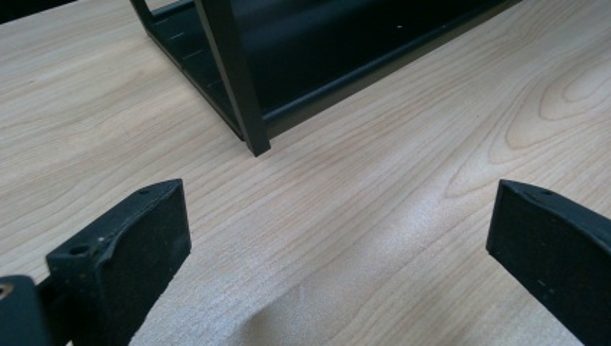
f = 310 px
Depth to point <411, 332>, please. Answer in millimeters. It's about 144 mm away.
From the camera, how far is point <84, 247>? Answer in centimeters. Close to 6 cm.
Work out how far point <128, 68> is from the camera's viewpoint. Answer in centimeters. It's about 31 cm away.
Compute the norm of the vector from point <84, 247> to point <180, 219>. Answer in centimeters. Around 3 cm.
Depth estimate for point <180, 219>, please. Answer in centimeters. Somewhere near 9 cm.
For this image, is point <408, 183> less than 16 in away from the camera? Yep
